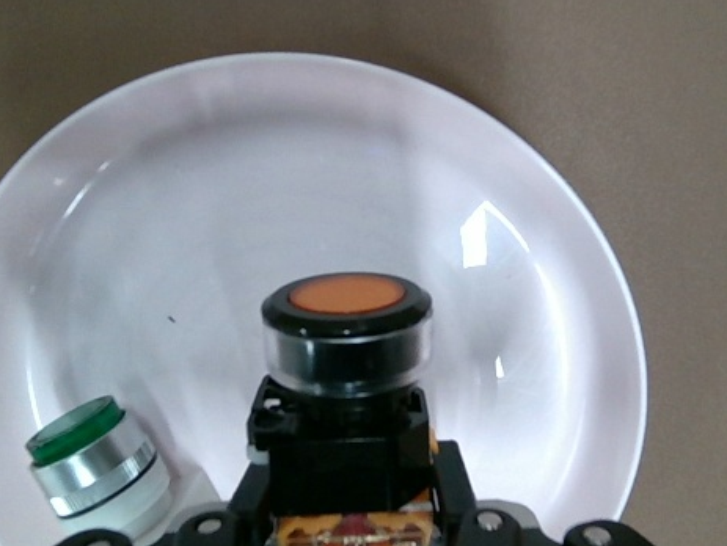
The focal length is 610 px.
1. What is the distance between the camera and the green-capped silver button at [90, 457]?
About 15.5 cm.
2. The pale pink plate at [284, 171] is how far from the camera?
About 15.8 cm.
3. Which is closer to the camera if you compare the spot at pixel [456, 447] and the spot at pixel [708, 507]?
The spot at pixel [456, 447].
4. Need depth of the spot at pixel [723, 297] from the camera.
About 16.3 cm.
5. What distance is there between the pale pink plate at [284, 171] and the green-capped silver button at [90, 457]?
About 8.6 cm.
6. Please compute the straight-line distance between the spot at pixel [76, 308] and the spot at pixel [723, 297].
About 17.9 cm.
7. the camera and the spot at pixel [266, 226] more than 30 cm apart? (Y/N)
N.
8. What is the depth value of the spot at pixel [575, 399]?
About 16.7 cm.
